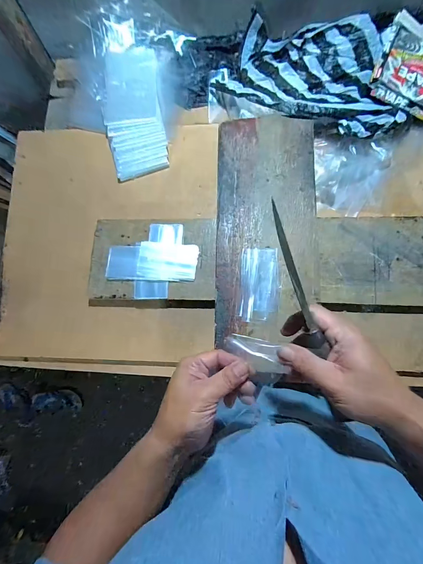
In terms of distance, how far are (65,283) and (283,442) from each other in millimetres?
600

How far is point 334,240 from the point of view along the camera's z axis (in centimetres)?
49.5

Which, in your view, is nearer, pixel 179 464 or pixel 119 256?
pixel 179 464

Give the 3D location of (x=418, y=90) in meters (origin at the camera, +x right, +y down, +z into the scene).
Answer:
(0.392, -0.362, 0.511)

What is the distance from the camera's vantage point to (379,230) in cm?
49.2

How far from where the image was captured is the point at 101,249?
1.791 feet

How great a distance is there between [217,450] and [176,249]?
1.115 ft

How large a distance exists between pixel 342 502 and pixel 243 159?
516 mm

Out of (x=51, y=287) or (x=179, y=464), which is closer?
(x=179, y=464)

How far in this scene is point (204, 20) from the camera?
0.568m

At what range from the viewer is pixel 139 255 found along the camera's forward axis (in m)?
0.524

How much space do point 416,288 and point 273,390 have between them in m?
0.309

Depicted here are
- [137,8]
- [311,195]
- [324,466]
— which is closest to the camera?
[324,466]

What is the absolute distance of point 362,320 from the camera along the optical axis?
1.675 feet

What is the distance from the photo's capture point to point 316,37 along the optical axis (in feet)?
1.799

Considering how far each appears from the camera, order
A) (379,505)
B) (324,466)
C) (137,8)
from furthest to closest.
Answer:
(137,8) > (324,466) > (379,505)

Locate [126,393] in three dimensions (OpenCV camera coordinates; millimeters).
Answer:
(-154, 201, 486)

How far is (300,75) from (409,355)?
1.868 feet

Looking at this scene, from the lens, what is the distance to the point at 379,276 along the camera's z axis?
483 mm

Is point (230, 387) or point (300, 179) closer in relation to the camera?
point (230, 387)

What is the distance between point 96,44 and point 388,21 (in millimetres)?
599

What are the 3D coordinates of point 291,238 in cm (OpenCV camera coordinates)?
(14.3, -7.8, 48.3)

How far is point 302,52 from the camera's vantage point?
54.1 centimetres
